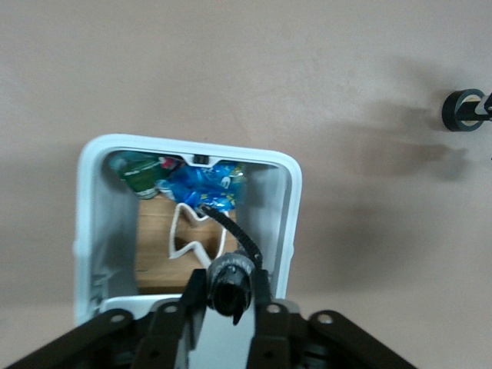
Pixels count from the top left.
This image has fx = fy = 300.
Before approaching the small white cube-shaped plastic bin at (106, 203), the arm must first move 8.9 cm left and 4.7 cm up.
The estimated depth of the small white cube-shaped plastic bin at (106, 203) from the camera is 20.8 cm.
